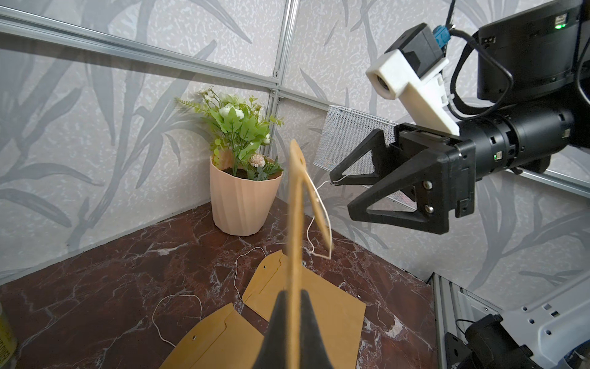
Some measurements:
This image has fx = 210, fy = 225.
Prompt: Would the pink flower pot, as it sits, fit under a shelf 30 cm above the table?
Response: Yep

